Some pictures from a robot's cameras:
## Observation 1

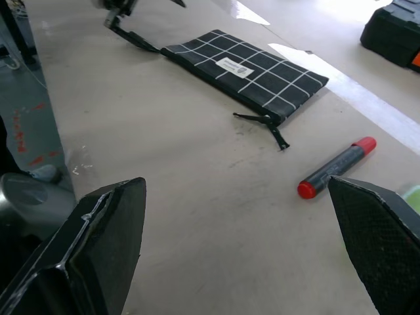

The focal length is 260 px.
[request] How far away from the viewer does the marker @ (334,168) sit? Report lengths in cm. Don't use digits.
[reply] Twenty-four centimetres.
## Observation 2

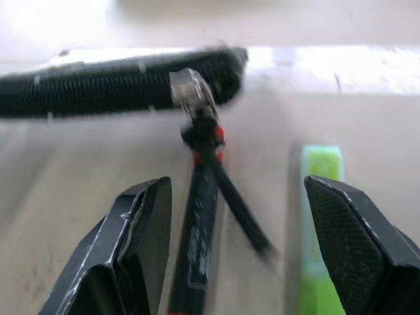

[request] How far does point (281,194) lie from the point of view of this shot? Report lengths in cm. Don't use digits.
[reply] Fourteen centimetres.
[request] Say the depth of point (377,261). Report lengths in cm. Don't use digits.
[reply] Six centimetres.
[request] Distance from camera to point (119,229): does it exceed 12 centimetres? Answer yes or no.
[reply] No.
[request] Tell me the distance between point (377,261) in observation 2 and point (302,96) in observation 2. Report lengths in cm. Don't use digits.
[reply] Fourteen centimetres.
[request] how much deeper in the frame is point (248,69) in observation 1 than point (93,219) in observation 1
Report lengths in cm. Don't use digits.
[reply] Twenty-eight centimetres.
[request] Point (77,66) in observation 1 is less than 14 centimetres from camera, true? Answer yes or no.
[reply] No.
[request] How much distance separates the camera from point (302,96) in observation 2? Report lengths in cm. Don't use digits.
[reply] Eighteen centimetres.
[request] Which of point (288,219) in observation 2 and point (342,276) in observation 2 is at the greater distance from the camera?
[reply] Point (288,219) in observation 2.
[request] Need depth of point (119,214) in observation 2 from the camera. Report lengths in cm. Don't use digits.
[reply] Seven centimetres.
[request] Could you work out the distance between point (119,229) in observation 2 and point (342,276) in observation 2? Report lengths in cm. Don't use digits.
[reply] Six centimetres.
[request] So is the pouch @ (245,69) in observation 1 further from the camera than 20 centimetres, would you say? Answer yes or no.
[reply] Yes.
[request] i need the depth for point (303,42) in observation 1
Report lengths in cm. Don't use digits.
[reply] Forty-one centimetres.
